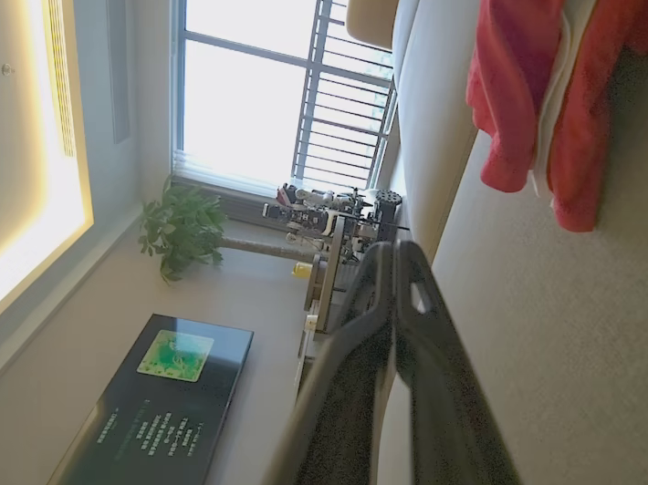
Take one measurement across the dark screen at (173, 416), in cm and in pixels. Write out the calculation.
True size ≈ 75.9 cm
Edges: (103, 393), (220, 432)
Size in pixels = sqrt((220 - 103)^2 + (432 - 393)^2) = 123 px
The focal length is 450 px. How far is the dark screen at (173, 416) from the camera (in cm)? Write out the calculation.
Depth = focal length * true size / size in pixels = 450 * 75.9 / 123 = 277.7 cm
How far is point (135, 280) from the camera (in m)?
3.580
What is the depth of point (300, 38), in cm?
400.7
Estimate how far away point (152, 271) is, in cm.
371.5
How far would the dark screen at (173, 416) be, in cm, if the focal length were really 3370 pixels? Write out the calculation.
Depth = focal length * true size / size in pixels = 3370 * 75.9 / 123 = 2079.5 cm
